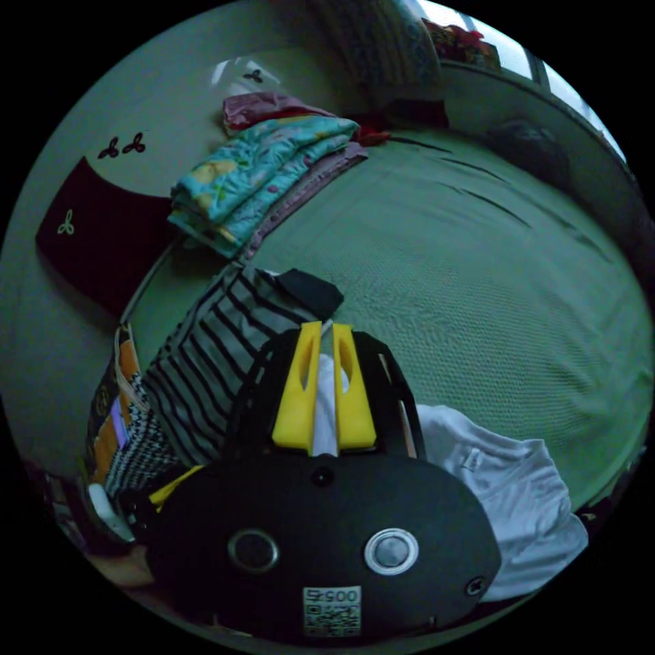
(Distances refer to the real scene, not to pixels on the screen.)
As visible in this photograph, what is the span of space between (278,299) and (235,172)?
0.31 meters

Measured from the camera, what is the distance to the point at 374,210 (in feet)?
1.11

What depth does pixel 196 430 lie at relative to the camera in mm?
243

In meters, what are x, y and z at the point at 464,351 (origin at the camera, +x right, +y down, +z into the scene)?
(0.168, 0.023, 0.203)

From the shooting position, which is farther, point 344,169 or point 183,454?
point 344,169

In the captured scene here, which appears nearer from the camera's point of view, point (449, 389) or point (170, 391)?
point (449, 389)

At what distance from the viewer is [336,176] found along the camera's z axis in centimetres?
42.3

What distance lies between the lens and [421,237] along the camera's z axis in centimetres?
28.3

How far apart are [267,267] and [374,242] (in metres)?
0.21

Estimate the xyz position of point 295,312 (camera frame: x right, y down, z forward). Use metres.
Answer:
(-0.044, -0.027, 0.240)

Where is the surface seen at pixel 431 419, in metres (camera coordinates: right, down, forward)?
(0.102, 0.087, 0.164)

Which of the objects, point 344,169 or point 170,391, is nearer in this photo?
point 170,391

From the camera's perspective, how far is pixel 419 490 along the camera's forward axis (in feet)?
0.13

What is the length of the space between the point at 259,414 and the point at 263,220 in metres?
0.42

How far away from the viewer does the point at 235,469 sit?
0.04 meters

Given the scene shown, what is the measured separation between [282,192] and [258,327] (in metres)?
0.30

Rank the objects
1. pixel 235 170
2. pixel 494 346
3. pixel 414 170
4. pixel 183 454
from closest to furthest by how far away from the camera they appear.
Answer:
pixel 494 346 < pixel 183 454 < pixel 235 170 < pixel 414 170

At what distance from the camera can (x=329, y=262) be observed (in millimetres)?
310

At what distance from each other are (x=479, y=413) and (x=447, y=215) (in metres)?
0.35

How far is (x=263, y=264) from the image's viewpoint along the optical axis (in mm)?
359

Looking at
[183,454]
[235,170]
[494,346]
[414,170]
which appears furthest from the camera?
[414,170]

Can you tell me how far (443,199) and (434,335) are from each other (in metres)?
0.32

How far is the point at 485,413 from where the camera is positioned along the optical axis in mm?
170
